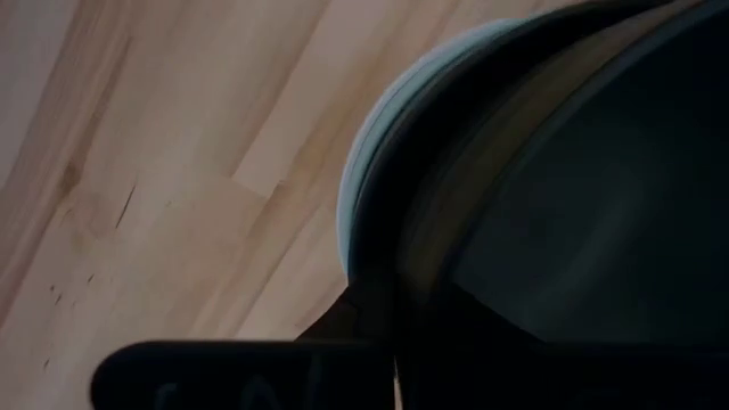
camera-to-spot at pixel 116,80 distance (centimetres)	16.3
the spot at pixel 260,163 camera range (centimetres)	18.9
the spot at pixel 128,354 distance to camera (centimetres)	3.4
